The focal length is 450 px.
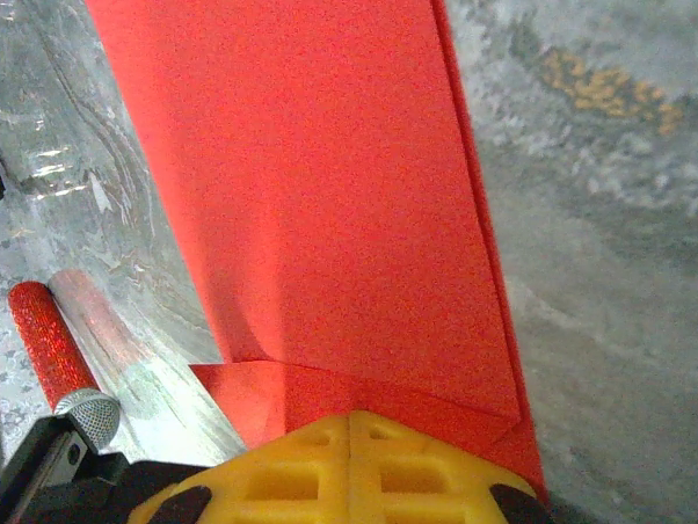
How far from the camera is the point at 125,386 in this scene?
319mm

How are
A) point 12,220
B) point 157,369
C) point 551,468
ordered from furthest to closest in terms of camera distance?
point 12,220
point 157,369
point 551,468

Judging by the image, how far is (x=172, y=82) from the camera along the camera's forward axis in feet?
0.337

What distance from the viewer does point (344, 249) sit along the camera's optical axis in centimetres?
7.7

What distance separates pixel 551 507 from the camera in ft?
0.207

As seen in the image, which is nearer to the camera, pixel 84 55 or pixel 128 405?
pixel 84 55

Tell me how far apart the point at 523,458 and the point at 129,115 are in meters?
0.133

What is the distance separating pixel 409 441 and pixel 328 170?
47 mm

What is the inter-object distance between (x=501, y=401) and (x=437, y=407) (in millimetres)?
13

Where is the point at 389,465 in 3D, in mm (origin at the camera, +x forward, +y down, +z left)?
(70, 32, -6)

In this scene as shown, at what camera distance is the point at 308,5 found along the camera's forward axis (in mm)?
63

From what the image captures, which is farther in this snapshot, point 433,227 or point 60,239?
point 60,239

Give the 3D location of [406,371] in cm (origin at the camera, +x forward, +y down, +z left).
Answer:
(7.6, 1.8, -1.0)

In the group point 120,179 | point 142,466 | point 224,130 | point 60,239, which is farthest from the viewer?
point 60,239

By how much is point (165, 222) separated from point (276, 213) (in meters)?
0.066

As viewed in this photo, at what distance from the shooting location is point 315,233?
8.1cm

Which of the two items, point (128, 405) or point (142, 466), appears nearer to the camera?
point (142, 466)

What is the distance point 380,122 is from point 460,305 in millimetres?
27

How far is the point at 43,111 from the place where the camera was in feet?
0.704

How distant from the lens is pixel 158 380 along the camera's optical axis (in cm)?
23.0

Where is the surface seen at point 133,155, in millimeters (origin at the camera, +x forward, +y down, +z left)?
(141, -33, 67)

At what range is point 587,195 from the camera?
4.5cm

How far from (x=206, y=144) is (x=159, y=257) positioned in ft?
0.233
